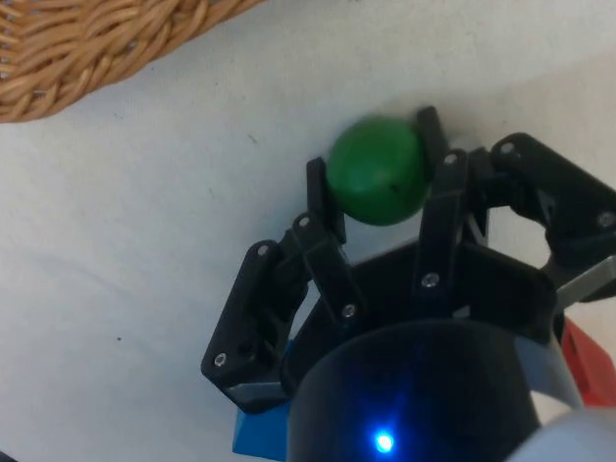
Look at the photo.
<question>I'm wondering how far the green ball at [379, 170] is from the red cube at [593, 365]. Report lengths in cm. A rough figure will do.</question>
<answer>about 18 centimeters</answer>
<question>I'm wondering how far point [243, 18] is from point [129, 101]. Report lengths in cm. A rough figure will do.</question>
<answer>about 6 centimeters</answer>
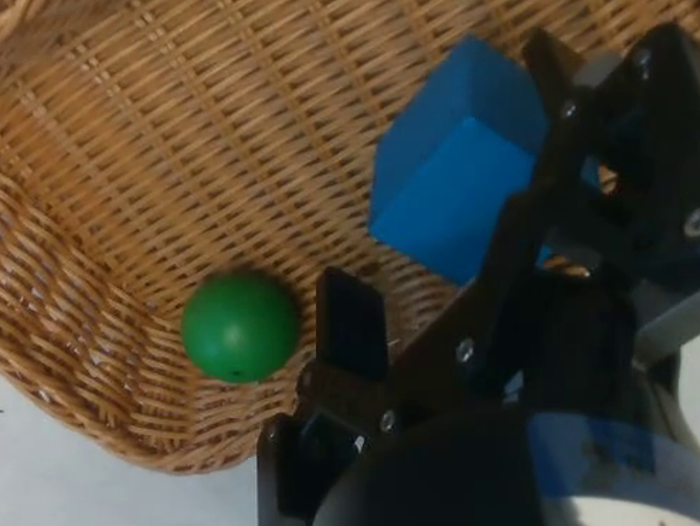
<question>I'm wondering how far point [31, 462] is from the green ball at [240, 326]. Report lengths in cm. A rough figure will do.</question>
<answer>about 22 centimeters</answer>
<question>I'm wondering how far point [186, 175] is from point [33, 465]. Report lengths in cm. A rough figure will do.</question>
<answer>about 23 centimeters</answer>
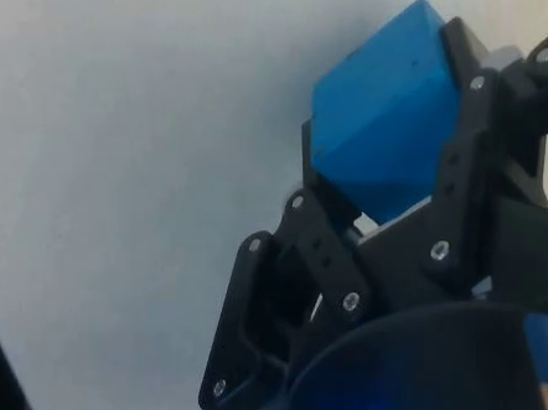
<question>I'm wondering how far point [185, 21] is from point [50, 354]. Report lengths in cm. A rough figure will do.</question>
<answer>about 24 centimeters</answer>
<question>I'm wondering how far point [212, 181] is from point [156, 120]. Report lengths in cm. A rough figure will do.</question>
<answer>about 4 centimeters</answer>
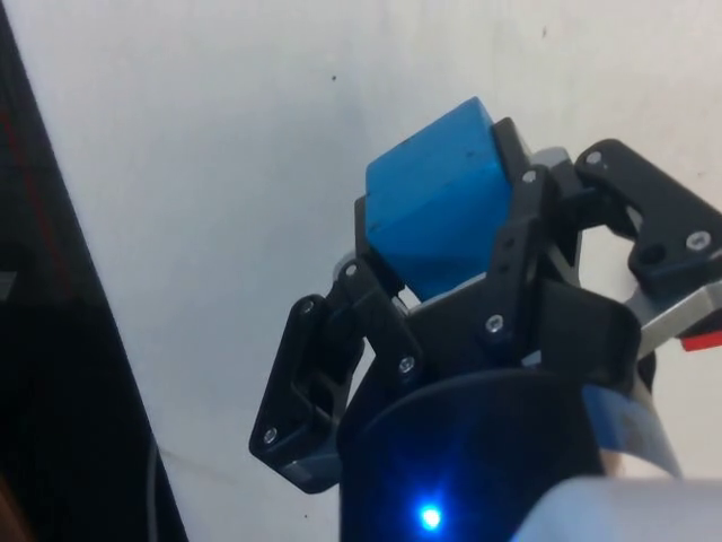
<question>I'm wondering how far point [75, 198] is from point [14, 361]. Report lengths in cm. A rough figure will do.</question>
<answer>about 108 centimeters</answer>
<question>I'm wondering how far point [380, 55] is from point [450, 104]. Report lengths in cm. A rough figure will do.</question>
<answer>about 5 centimeters</answer>
